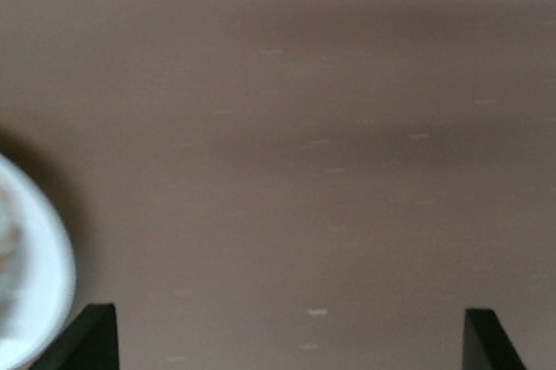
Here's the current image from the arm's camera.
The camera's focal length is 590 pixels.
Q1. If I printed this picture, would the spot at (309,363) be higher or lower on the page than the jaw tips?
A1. lower

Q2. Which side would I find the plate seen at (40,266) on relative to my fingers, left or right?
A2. left

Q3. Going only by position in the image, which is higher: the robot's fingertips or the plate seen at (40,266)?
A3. the plate seen at (40,266)

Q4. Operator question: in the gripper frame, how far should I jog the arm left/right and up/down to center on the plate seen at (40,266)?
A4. 202 mm left, 86 mm down

